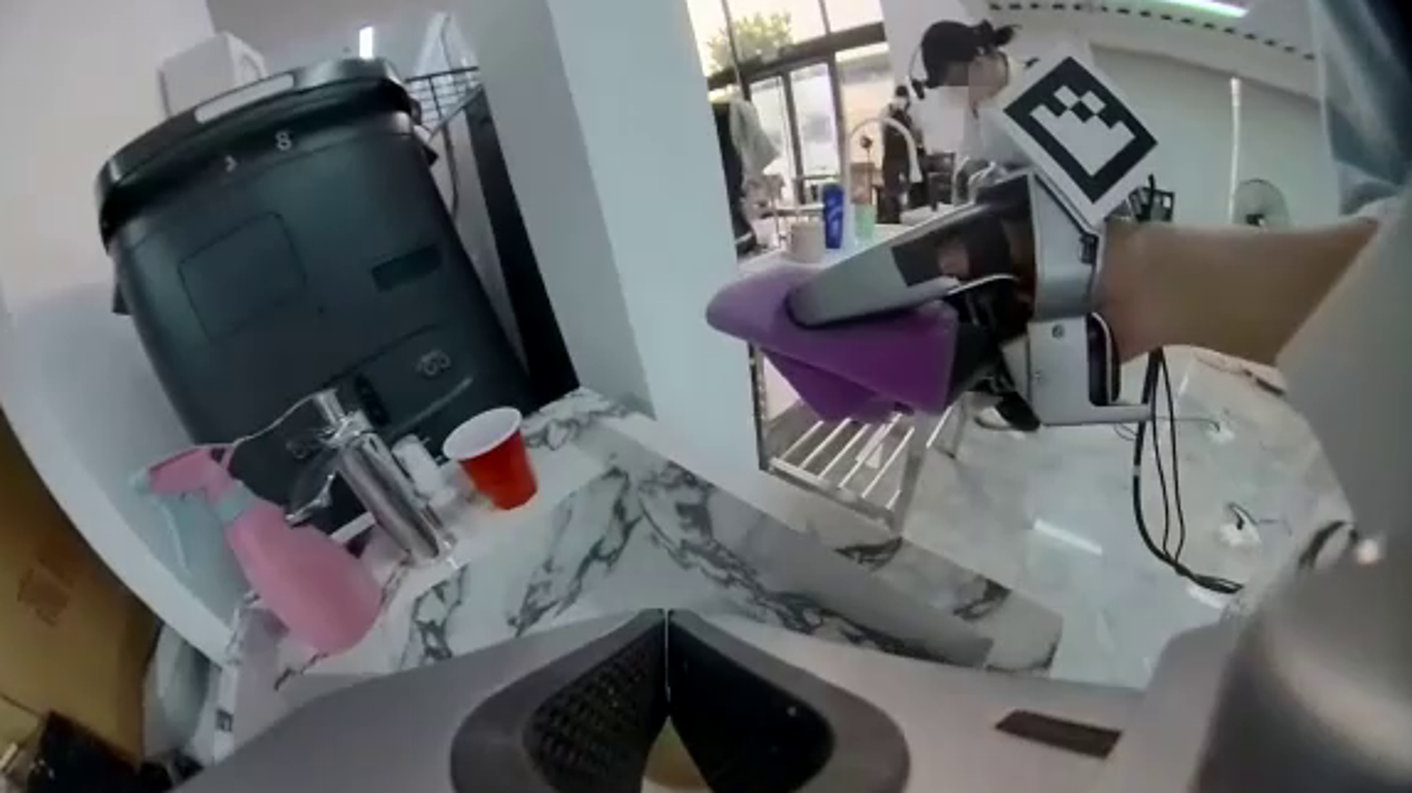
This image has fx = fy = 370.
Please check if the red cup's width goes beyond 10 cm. Nope
